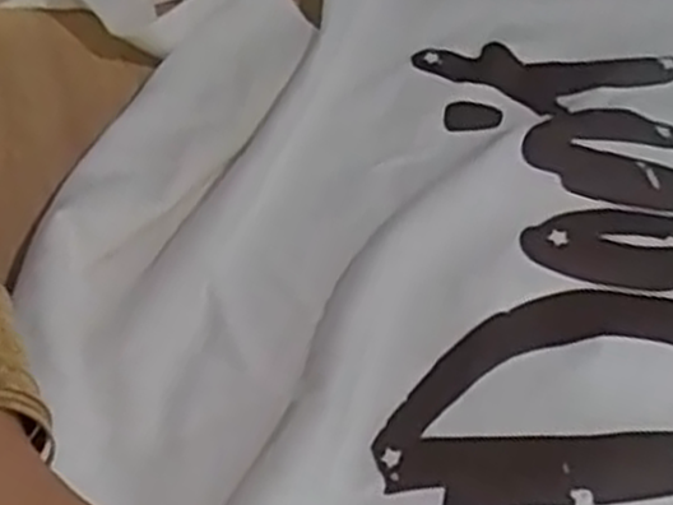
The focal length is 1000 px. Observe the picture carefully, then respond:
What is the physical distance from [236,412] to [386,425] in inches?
2.48

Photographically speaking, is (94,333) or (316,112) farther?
(316,112)

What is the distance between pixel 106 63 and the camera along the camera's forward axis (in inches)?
21.04

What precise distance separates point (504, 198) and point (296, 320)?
120 millimetres

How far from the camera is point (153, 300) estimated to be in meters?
0.447

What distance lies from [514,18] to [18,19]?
11.04 inches

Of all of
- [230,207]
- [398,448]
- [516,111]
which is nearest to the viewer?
[398,448]

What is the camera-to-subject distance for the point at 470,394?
432mm

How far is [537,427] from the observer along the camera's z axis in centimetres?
43.0

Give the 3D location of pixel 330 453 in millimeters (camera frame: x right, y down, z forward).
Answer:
(-3, 82, 417)

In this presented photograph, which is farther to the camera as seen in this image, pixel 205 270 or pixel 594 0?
pixel 594 0

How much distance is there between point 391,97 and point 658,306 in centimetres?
16.5

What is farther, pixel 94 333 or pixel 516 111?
pixel 516 111

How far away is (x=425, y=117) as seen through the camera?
20.43 inches

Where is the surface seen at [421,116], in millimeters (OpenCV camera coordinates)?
(44, -70, 519)

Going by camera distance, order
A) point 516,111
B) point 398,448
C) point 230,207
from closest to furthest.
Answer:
point 398,448 → point 230,207 → point 516,111

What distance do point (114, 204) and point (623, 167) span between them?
25.0 cm

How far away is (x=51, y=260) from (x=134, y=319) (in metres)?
0.045

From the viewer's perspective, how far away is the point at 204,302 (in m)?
0.452

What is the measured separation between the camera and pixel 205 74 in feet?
1.683

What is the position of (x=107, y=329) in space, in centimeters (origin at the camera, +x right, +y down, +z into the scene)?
(-10.0, 3.4, 43.3)

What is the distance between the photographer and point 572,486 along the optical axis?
41.2 centimetres

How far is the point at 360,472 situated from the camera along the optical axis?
0.415m
